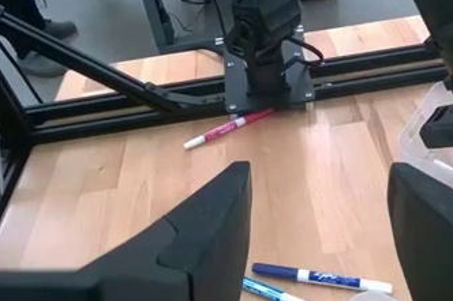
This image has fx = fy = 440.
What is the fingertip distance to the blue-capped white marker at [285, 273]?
I estimate 35.6 cm.
